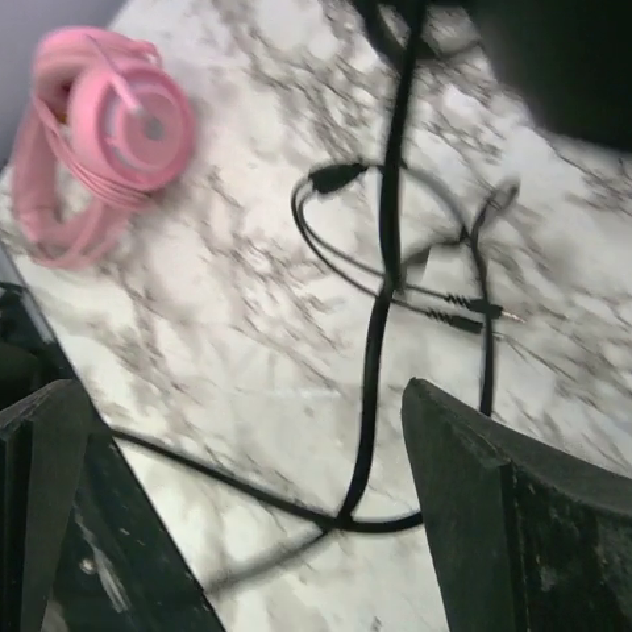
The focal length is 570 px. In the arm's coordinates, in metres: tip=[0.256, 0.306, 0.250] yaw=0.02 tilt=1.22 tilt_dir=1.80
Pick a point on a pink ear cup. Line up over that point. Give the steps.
Pink ear cup: pixel (125, 152)
Where the gripper would land: (442, 447)
Gap right in the image ≈ -0.203 m
Gap up in the image ≈ 0.227 m
Image right, in the arm's axes = (cos(yaw), sin(yaw)) = (cos(0.02), sin(0.02)) = (1.000, 0.020)
Image up, in the arm's axes = (-sin(yaw), cos(yaw)) = (-0.020, 1.000)
Move = gap right × image right + gap up × image up = -0.203 × (1.000, 0.020) + 0.227 × (-0.020, 1.000) = (-0.208, 0.223) m
Goal = tip + move = (0.256, 0.306) + (-0.208, 0.223) = (0.048, 0.529) m
Distance to move = √((-0.208)² + 0.223²) = 0.305 m
Lined up already (within 0.02 m)? 0.305 ≥ 0.02, so no
